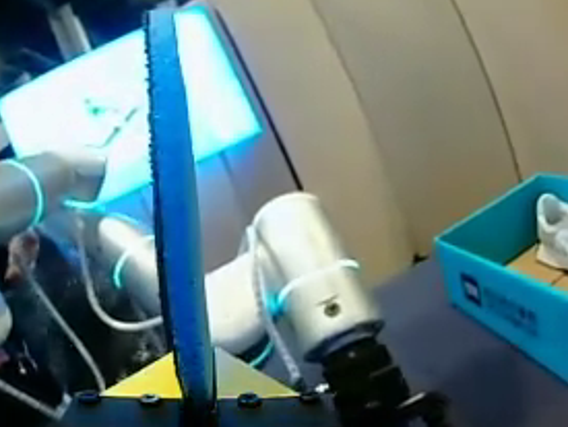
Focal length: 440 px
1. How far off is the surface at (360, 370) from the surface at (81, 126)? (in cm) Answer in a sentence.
The direct distance between the surface at (81, 126) and the surface at (360, 370) works out to 165.9 cm.
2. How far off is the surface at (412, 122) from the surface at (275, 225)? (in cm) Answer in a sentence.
The direct distance between the surface at (275, 225) and the surface at (412, 122) works out to 207.6 cm.
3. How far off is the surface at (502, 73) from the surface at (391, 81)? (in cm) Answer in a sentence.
The direct distance between the surface at (391, 81) and the surface at (502, 73) works out to 73.7 cm.
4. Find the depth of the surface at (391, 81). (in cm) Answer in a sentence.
Along the camera's viewing axis, the surface at (391, 81) is 231.1 cm out.
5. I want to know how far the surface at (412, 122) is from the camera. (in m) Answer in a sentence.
The depth of the surface at (412, 122) is 2.360 m.
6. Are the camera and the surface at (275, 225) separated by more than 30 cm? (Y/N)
Y
